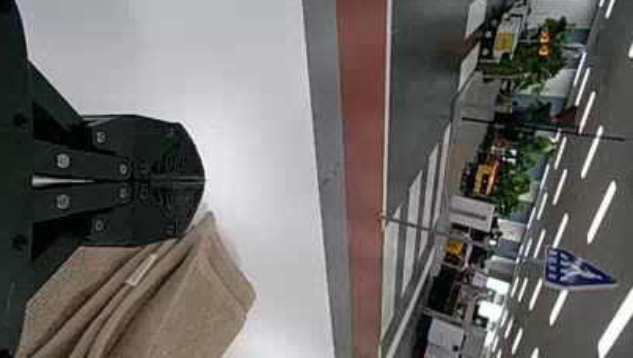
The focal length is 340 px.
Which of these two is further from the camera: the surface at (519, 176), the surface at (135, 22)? the surface at (519, 176)
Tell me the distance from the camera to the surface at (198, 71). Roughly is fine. 0.3 metres
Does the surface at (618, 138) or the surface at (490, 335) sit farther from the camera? the surface at (490, 335)
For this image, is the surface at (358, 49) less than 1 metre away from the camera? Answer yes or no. no
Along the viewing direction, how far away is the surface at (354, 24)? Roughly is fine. 2.3 metres
